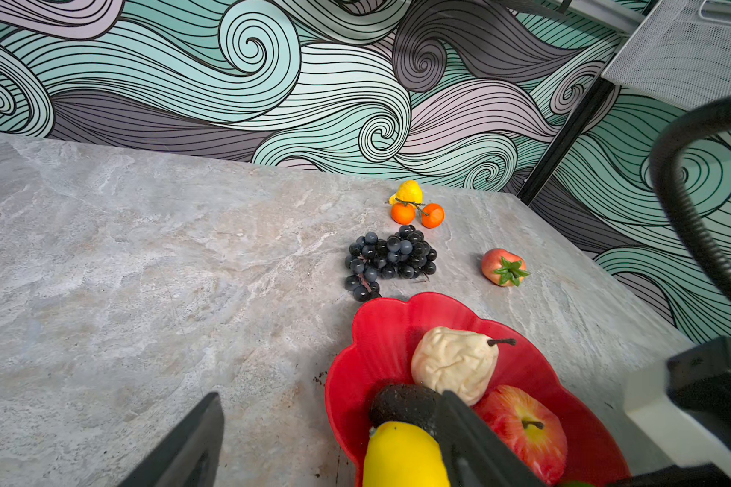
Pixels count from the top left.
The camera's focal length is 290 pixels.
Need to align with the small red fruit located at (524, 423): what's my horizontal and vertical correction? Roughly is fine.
152 millimeters to the right / 136 millimeters down

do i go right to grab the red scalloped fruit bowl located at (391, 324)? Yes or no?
yes

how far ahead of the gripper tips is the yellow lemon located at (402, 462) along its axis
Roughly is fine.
35 millimeters

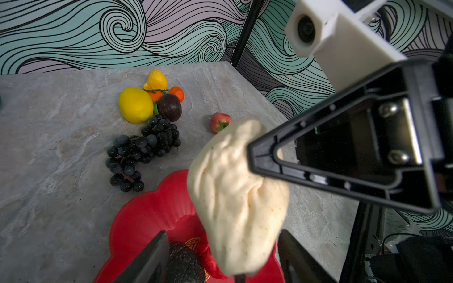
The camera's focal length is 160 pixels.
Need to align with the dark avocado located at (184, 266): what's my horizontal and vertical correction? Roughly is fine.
50 millimeters to the left / 136 millimeters down

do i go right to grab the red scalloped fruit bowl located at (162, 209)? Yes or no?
no

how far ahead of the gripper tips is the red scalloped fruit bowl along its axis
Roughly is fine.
124 millimeters

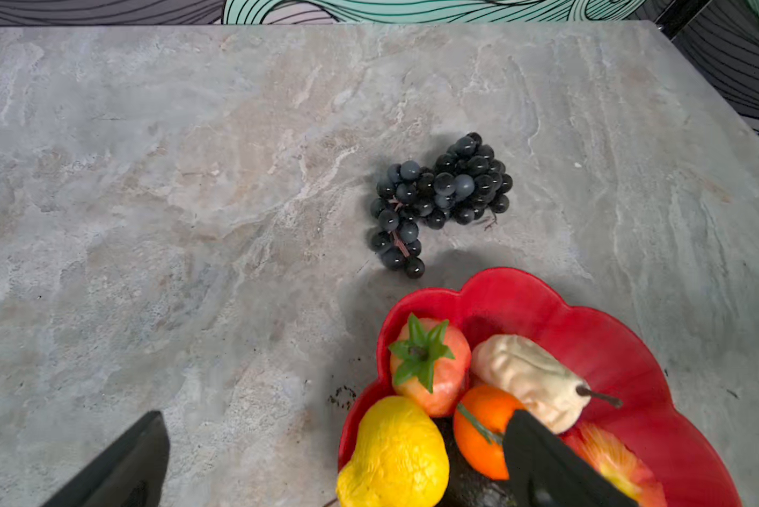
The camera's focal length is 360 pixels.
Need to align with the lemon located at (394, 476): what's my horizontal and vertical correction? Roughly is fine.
31 millimeters to the right / 112 millimeters down

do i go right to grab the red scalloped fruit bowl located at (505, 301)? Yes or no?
yes

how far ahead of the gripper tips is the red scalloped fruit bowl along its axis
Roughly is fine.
168 millimeters

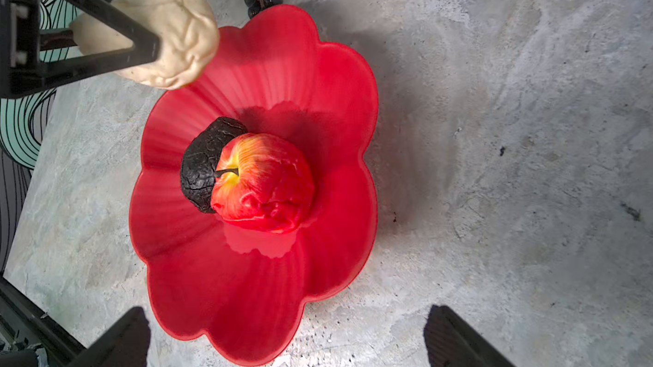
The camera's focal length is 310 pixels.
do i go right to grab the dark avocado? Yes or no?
no

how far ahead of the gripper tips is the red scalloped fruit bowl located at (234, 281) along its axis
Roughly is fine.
119 millimeters

